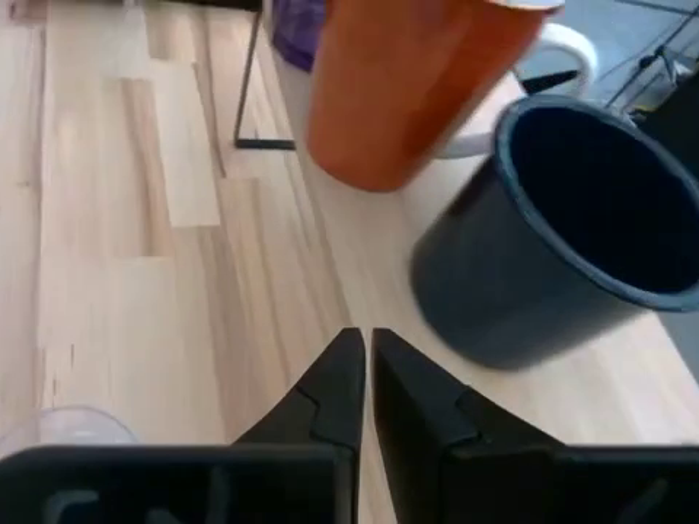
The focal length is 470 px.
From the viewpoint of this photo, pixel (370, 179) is 25.8 cm away.
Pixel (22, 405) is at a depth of 28.6 cm.
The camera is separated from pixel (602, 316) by 17.3 cm.
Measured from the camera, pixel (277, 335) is 36.7 cm away.
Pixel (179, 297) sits 35.5 cm from the camera.
